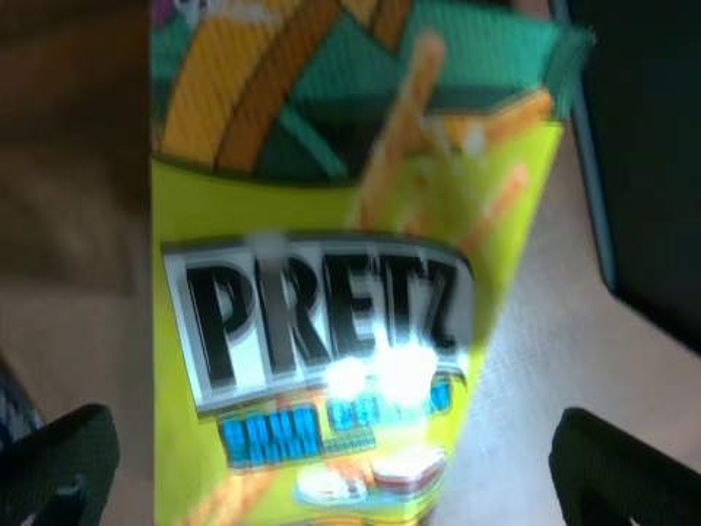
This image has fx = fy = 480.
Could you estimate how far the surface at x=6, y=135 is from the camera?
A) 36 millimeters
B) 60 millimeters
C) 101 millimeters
C
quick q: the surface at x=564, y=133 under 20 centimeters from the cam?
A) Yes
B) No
A
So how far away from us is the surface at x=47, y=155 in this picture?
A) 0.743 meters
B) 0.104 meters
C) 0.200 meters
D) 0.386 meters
B
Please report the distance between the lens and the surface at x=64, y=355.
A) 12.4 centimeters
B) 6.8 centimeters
A
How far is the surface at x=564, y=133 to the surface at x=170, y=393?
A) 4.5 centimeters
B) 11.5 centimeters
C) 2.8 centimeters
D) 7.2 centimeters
B
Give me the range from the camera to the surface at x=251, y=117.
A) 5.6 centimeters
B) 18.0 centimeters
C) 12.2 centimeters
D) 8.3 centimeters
D
